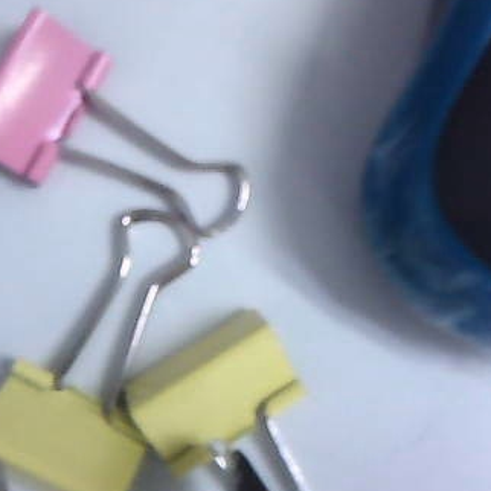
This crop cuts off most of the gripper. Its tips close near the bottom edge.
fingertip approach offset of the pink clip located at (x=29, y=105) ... 2 in
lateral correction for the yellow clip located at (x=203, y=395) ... right
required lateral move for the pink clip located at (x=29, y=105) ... left
